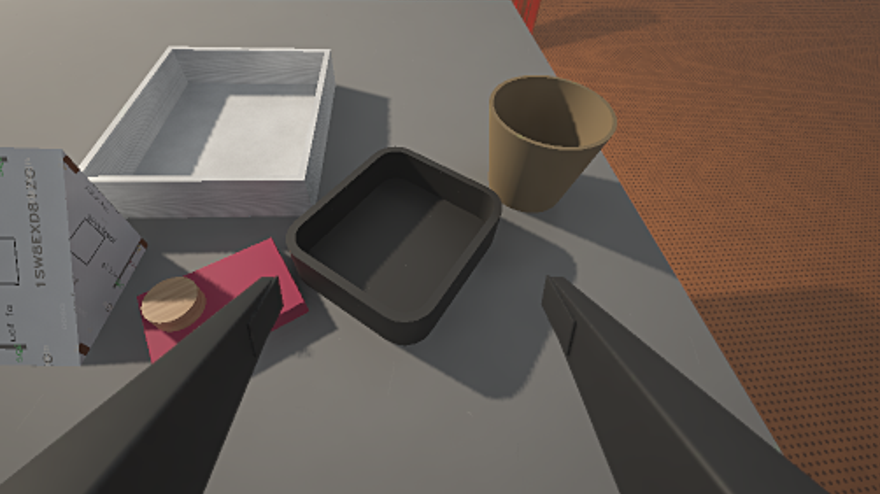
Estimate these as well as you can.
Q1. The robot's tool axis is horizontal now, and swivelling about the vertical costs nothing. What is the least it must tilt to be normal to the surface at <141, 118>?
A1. 0°

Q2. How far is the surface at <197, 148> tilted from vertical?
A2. 90°

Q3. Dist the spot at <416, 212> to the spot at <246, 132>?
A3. 18.8 centimeters

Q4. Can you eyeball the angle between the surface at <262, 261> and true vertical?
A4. 90°

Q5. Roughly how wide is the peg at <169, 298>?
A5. 3.0 centimeters

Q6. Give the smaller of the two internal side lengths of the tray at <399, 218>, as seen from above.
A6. 9.9 centimeters

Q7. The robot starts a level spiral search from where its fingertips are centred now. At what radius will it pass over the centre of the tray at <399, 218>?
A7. 10.0 centimeters

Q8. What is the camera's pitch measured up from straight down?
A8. 35°

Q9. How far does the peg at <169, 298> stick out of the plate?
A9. 1.2 centimeters

